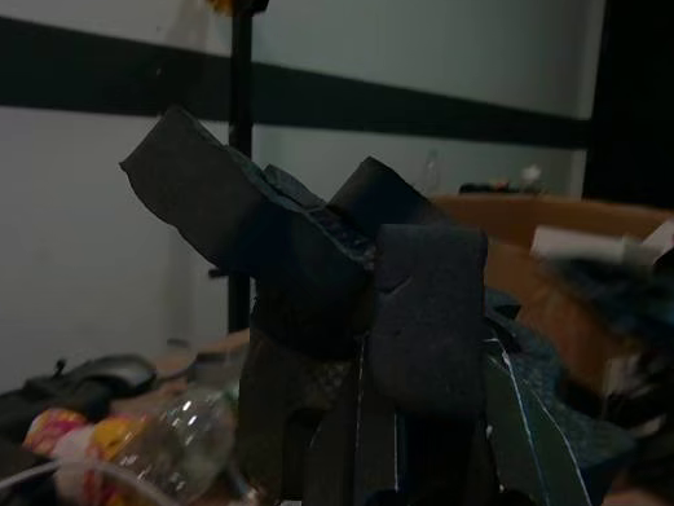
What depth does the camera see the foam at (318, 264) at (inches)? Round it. Roughly 4 in.
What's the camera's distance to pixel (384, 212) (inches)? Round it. Roughly 5 in.
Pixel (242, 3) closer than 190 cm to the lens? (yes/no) Yes.
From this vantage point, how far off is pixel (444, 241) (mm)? Roughly 84 mm.
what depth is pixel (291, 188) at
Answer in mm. Roughly 112 mm.
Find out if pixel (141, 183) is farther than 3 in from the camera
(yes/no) Yes.
